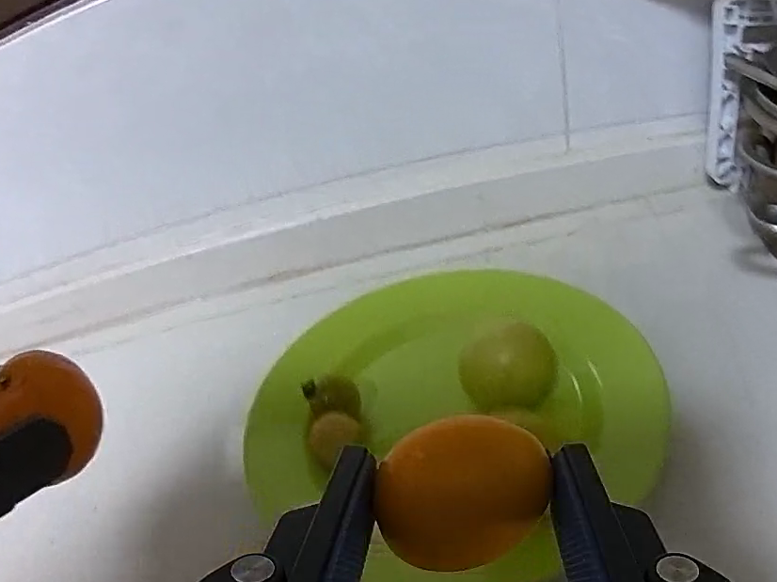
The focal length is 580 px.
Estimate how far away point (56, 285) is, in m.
0.398
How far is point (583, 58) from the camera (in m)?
0.398
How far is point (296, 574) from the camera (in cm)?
7.7
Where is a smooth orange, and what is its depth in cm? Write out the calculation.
Location: (462, 492)
Endpoints: (377, 493), (549, 493)
Apparent size = 549 - 377 = 172 px
True size: about 3.4 cm
Depth = focal length * true size / apparent size = 580 * 3.4 / 172 = 11.5 cm
